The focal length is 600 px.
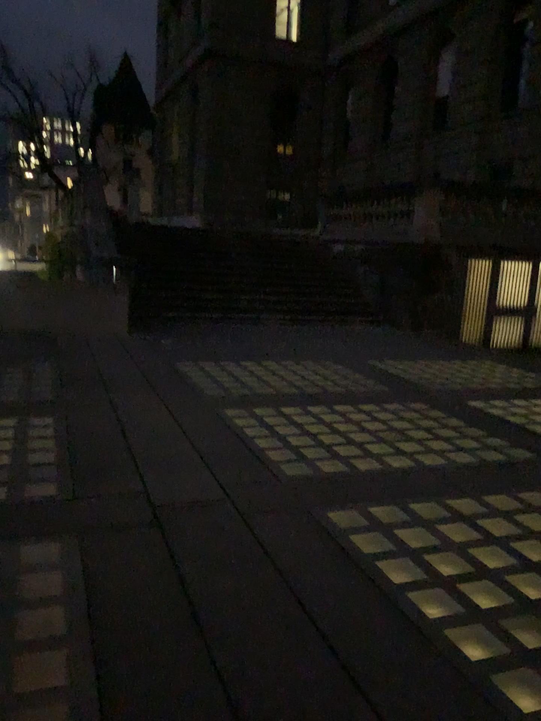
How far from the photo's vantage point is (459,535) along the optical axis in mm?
3143

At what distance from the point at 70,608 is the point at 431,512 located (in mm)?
2022

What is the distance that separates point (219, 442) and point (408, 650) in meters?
2.37

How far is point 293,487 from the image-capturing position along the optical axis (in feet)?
12.0

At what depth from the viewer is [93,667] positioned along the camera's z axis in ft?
6.61

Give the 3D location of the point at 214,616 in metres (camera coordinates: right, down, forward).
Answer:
(-0.22, 1.03, 2.33)

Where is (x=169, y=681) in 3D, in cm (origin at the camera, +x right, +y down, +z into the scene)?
(-33, 109, 198)

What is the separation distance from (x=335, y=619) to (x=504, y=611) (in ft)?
2.39

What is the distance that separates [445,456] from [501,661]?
2202 mm

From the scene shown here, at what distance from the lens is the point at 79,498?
3295mm

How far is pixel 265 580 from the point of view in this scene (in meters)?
2.61

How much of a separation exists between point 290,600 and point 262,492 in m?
1.09

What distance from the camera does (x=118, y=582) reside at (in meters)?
2.51

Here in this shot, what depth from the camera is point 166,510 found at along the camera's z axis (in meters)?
3.23

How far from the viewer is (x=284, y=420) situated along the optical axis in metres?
4.93

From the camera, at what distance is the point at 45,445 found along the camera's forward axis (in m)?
4.08

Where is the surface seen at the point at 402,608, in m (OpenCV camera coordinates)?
(0.55, 1.06, 2.47)
